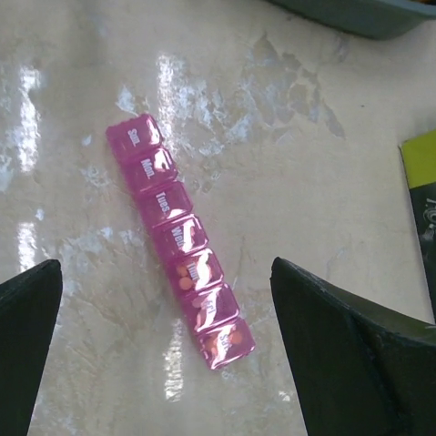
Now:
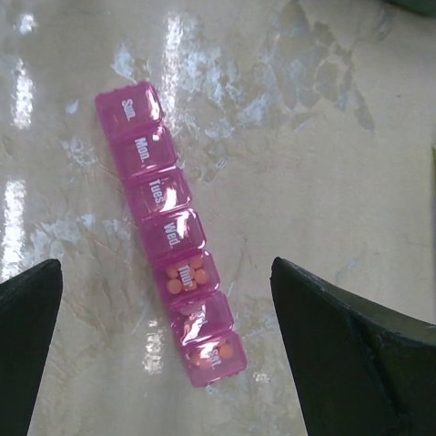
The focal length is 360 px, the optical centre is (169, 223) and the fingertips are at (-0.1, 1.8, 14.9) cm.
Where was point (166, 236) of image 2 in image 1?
[174, 238]
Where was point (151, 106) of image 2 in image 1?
[152, 133]
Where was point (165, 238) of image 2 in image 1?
[173, 241]
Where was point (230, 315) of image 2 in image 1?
[237, 305]
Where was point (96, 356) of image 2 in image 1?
[122, 350]
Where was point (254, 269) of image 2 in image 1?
[253, 264]
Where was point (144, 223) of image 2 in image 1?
[154, 230]
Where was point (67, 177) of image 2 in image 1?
[87, 198]
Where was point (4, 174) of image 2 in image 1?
[34, 199]
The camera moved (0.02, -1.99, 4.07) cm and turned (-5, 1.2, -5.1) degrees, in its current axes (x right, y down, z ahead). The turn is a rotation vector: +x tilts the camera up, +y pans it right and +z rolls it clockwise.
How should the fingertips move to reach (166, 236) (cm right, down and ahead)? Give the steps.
Same point in image 1: (174, 238)
Lens distortion: small
With the camera's turn undone = (174, 238) rotated by (5, -1.2, 5.1) degrees = (167, 207)
Parallax in y = 207 − 236 = -29 px
Pixels from centre = 207 − 223 = -16 px
Depth = (focal length × move down − pixels from centre × move ahead) / parallax = (360 × (-1.99) − (-16) × 4.07) / (-29) = (-716.4 − (-65.12)) / (-29) = -651.28 / (-29) = 22.5 cm
Right of the camera = (x − centre x) × depth / focal length = (166 − 169) × 22.5 / 360 = -0.2 cm
Down from the camera = (y − centre y) × depth / focal length = (236 − 223) × 22.5 / 360 = 0.8 cm
Offset = (right, down, depth) − fingertips = (-0.2, 0.8, 22.5) − (-0.1, 1.8, 14.9) = (-0.1, -1.0, 7.6) cm
Between the fingers? no
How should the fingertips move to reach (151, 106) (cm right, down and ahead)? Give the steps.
Same point in image 1: (152, 133)
Lens distortion: small
With the camera's turn undone = (152, 133) rotated by (5, -1.2, 5.1) degrees = (154, 97)
Parallax in y = 97 − 106 = -9 px, too small to triangulate
Depth ≈ 22.7 cm
Right of the camera = (x − centre x) × depth / focal length = (151 − 169) × 22.7 / 360 = -1.1 cm
Down from the camera = (y − centre y) × depth / focal length = (106 − 223) × 22.7 / 360 = -7.4 cm
Offset = (right, down, depth) − fingertips = (-1.1, -7.4, 22.7) − (-0.1, 1.8, 14.9) = (-1.0, -9.2, 7.8) cm
Between the fingers? no
